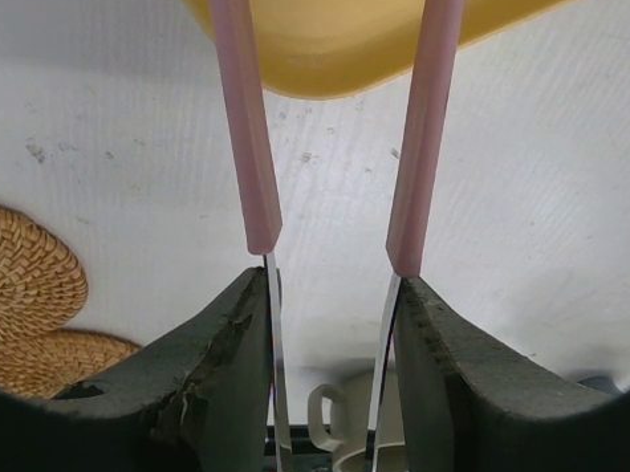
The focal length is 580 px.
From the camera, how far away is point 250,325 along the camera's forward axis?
0.342 ft

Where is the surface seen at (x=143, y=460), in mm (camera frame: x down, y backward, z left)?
(20, -53, 15)

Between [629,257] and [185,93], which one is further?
[629,257]

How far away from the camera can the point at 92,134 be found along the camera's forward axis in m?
0.205

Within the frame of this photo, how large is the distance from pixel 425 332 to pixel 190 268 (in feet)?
0.615

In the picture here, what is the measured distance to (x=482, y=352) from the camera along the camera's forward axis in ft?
0.292

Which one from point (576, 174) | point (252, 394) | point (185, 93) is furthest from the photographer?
point (576, 174)

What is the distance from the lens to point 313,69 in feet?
0.614

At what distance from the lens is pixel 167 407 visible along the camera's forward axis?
0.063m

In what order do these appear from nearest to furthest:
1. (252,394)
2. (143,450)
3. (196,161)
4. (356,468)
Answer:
(143,450) < (252,394) < (196,161) < (356,468)

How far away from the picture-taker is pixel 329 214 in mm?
250

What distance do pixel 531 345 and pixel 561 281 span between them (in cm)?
7.2

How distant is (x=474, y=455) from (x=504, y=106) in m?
0.178

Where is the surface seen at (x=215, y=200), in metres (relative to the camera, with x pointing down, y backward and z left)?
(-0.014, -0.238, 0.040)

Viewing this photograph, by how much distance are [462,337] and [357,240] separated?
17.2 cm

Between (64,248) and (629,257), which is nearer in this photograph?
(64,248)

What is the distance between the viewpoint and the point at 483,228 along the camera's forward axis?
0.268 m

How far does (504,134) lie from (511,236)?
69 millimetres

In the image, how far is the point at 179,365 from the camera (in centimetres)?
8.5

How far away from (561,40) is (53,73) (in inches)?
6.64

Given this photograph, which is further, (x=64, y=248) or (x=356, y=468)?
(x=356, y=468)

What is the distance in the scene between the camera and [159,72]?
18.8 centimetres

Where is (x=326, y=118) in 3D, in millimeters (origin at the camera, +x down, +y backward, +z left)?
(-43, -209, -5)
